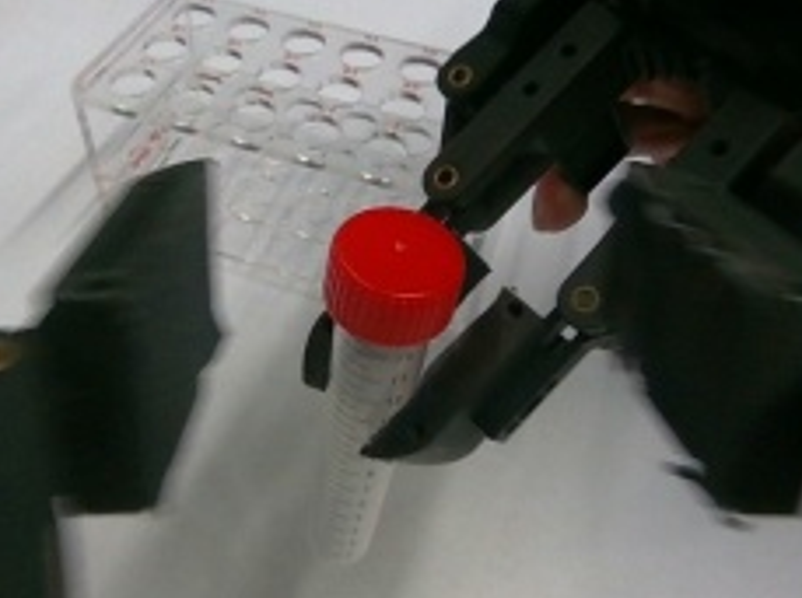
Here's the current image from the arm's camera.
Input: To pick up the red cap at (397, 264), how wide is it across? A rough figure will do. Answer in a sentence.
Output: Measured across, the red cap at (397, 264) comes to 2 cm.
